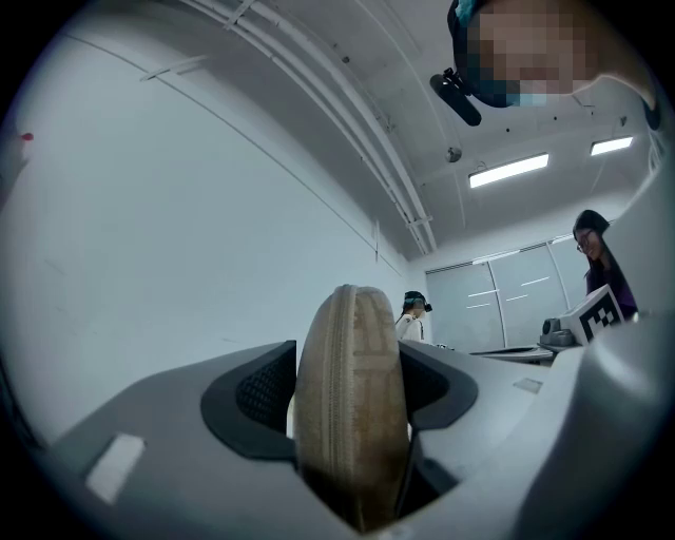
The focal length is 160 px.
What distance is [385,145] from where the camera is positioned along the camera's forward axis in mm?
1185

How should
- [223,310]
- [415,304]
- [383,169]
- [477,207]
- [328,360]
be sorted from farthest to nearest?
[477,207] → [383,169] → [415,304] → [223,310] → [328,360]

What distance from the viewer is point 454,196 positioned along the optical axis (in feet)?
7.70

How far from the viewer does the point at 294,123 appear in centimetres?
116.3

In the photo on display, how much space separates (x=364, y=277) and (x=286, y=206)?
2.995ft

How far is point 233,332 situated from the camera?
0.56 metres

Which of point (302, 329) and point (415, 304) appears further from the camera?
point (415, 304)

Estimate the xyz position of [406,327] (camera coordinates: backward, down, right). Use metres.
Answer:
(-1.088, 0.437, 0.498)

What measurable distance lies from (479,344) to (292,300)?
2582mm

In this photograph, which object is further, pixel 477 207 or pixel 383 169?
pixel 477 207

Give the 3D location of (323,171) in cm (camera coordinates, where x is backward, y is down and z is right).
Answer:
(-136.7, -91.9, -15.0)

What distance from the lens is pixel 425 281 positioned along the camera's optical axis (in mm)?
2526

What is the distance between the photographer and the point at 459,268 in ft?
7.32

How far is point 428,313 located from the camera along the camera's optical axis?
92.05 inches

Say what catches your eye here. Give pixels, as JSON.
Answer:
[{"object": "case", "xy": [352, 412]}]

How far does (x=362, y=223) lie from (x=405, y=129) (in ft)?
5.01

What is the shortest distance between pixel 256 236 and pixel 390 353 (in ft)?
2.67

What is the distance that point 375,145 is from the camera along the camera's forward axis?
122.6cm
